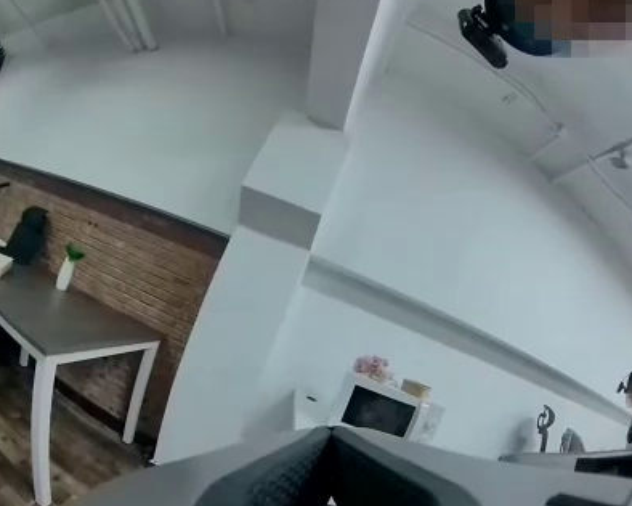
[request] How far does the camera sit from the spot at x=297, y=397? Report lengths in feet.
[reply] Roughly 3.4 feet
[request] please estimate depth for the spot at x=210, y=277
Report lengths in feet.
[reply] Roughly 4.4 feet
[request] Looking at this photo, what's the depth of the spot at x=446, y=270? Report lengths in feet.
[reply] Roughly 4.3 feet
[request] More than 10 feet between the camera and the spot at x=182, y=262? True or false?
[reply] False
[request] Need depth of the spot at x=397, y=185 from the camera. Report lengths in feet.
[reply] Roughly 4.7 feet
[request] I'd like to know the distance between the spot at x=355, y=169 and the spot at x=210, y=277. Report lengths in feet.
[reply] Roughly 3.4 feet
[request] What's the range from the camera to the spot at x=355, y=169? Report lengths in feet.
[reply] Roughly 4.7 feet
